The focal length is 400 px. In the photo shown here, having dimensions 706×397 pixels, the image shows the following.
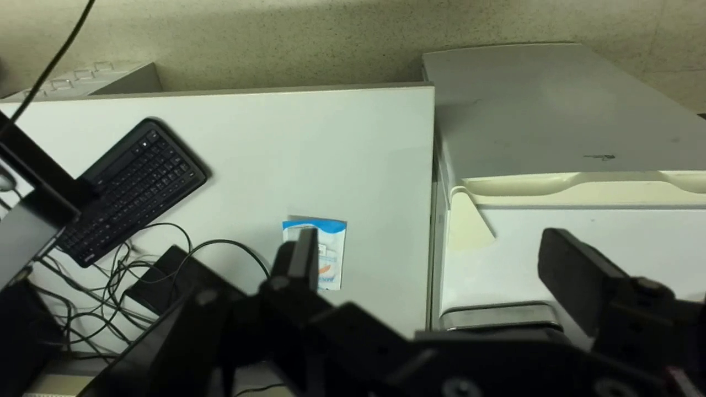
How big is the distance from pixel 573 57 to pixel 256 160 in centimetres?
89.5

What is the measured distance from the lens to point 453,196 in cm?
60.0

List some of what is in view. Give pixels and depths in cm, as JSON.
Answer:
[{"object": "coffee machine", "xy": [499, 317], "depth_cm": 70.6}]

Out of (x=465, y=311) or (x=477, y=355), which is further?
(x=465, y=311)

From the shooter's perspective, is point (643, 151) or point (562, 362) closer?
point (562, 362)

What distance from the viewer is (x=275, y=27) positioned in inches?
50.94

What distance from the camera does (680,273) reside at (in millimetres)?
640

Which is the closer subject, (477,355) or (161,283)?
(477,355)

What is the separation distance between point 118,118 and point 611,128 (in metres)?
0.905

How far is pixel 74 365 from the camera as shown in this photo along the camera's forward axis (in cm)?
114.9

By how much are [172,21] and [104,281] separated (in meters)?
0.841

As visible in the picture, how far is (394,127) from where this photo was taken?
2.394 feet

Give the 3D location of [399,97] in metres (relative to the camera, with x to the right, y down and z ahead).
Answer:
(0.077, -0.178, 0.699)

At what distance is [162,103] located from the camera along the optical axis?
0.761 meters

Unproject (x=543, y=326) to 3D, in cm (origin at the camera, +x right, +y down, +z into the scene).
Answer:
(31.0, 20.9, 66.7)

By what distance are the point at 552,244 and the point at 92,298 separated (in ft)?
3.990

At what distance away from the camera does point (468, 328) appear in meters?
0.712

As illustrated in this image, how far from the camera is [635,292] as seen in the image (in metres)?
0.113
